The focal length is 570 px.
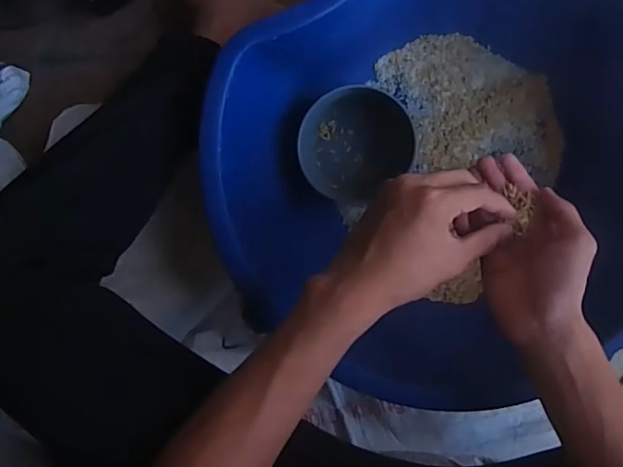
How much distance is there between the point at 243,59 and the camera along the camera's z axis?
479mm

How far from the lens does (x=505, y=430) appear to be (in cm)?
63.9

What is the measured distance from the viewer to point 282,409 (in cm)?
38.6

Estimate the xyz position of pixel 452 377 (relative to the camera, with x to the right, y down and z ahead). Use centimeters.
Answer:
(12.0, 12.7, 47.4)

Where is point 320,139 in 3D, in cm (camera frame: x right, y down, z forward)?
(0.8, -10.3, 62.5)

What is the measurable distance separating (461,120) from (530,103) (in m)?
0.084

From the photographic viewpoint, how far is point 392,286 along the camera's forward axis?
0.400 meters

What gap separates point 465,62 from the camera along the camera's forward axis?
2.016 feet

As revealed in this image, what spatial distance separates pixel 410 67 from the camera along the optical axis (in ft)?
2.048

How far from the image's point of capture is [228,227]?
0.481 m

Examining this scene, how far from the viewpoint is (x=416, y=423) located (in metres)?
0.655

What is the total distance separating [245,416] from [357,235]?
15.3 centimetres

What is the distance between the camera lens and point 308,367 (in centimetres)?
38.7

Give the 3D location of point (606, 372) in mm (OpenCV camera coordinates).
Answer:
(209, 104, 361)
